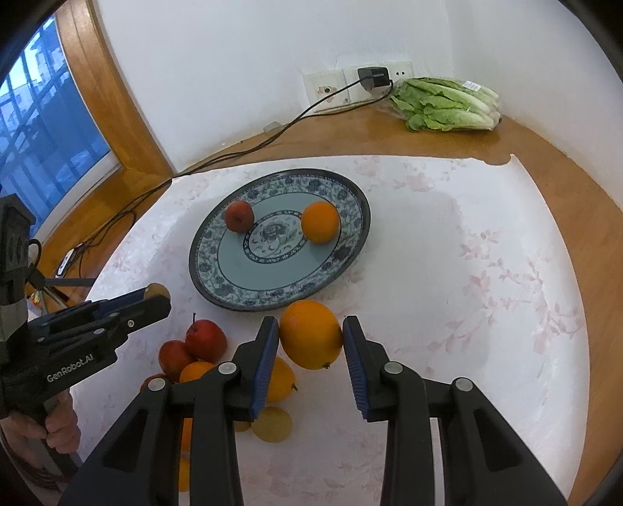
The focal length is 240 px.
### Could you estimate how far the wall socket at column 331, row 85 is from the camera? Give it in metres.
0.405 m

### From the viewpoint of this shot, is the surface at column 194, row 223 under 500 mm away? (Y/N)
Y

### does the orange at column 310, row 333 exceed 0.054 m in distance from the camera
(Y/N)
Y

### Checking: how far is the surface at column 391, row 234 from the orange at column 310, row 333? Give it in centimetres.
12.5 cm

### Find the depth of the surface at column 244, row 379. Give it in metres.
0.072 m

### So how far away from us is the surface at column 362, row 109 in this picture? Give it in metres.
0.414 m

